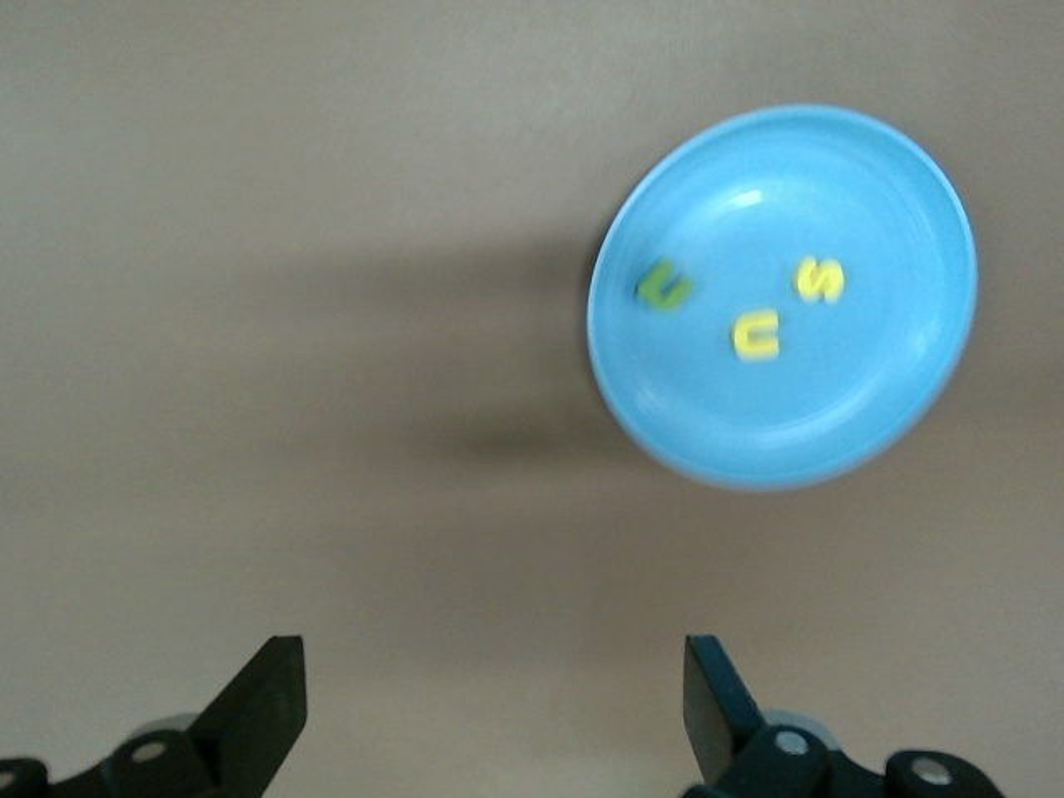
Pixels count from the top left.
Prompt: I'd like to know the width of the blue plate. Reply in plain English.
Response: I'd put it at 19.7 centimetres.

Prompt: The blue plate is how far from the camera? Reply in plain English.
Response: That's 36.1 centimetres.

